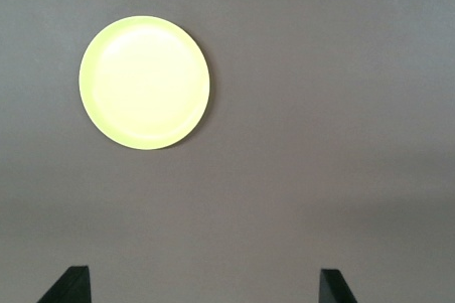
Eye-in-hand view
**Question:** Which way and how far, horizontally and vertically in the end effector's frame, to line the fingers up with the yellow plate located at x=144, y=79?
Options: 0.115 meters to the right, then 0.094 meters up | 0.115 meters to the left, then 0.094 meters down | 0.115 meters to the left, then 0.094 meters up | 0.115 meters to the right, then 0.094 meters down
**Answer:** 0.115 meters to the left, then 0.094 meters up

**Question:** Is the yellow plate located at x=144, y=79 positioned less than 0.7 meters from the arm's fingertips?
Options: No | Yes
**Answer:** Yes

